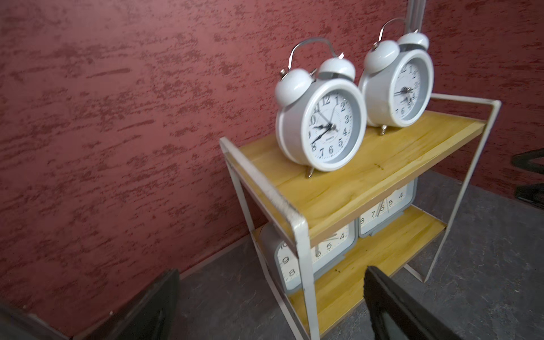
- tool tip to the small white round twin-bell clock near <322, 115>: 14.0 cm
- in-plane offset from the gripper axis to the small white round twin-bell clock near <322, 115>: 4.9 cm to the right, then 4.9 cm up
